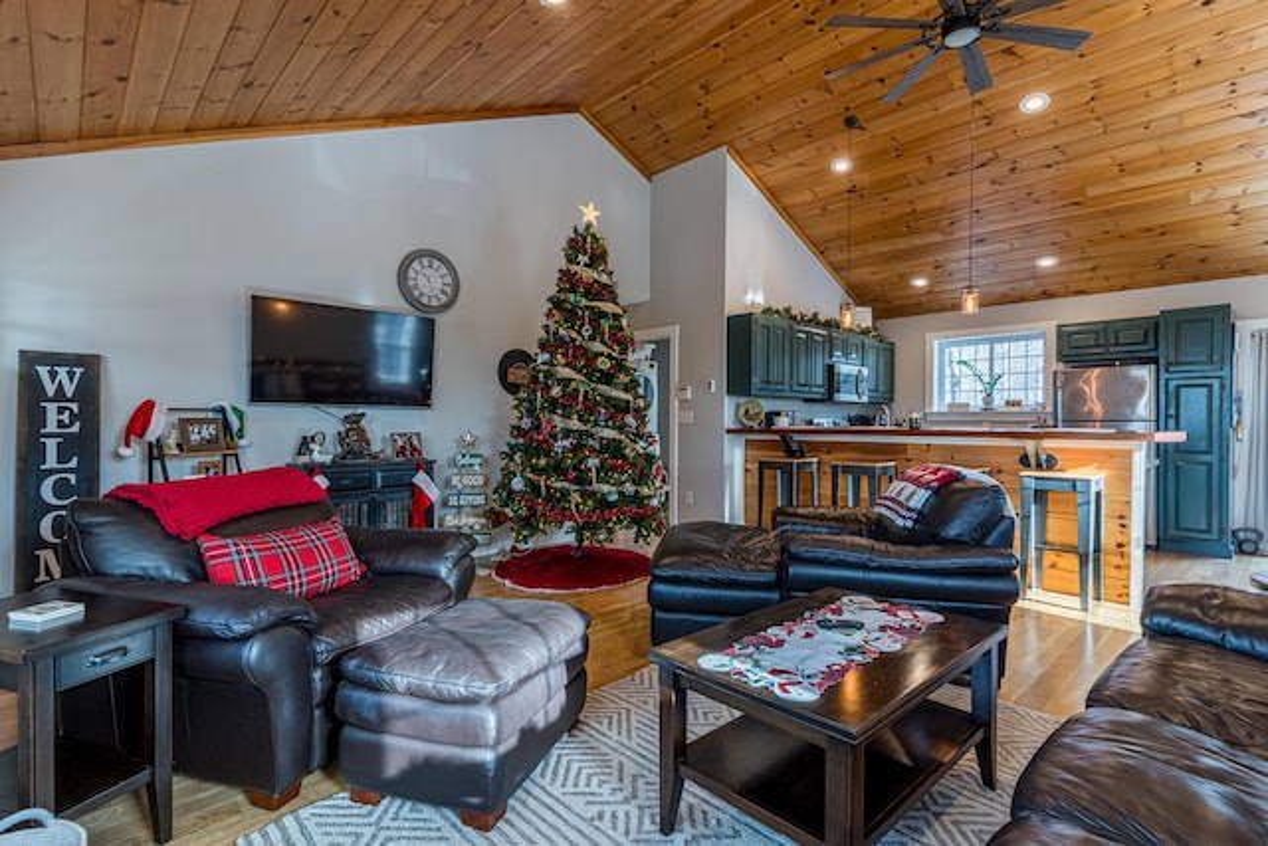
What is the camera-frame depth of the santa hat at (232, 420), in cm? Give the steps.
Edges: (219, 401), (246, 445)
Real size across the line of sight: about 33.0 cm
Size in the image = sqrt((246 - 219)^2 + (445 - 401)^2) = 52 px
Focal length: about 620 px
Depth = focal length * real size / size in the image = 620 * 33.0 / 52 = 393.5 cm
